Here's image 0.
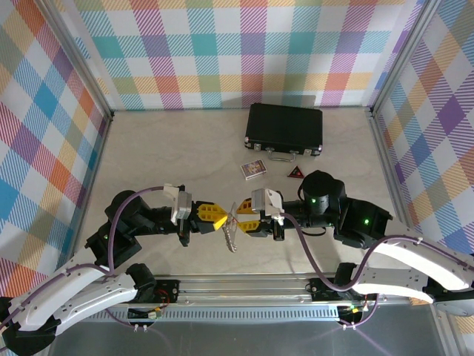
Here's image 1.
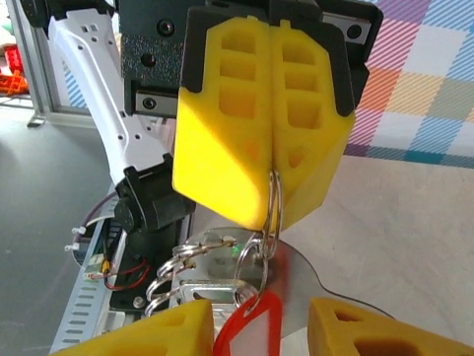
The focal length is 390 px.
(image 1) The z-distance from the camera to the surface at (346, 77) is 11.5 cm.
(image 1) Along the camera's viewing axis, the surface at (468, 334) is 49.4 cm out.
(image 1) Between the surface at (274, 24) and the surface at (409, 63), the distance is 65.3 cm.
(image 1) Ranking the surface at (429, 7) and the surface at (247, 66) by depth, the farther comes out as the surface at (429, 7).
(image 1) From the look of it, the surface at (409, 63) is 68.4 cm from the camera.
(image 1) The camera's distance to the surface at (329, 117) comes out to 10.6 cm.
